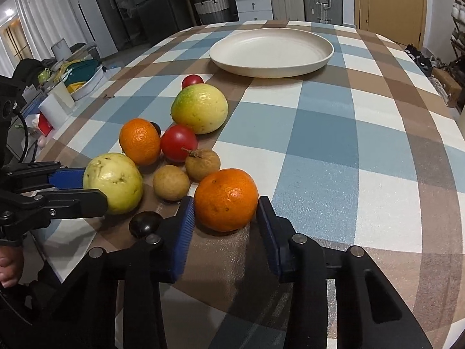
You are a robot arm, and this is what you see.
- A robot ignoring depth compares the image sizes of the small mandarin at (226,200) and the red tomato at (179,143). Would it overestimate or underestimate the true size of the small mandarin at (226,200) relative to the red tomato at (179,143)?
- Overestimate
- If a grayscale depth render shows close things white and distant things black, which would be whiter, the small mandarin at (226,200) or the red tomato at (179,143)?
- The small mandarin
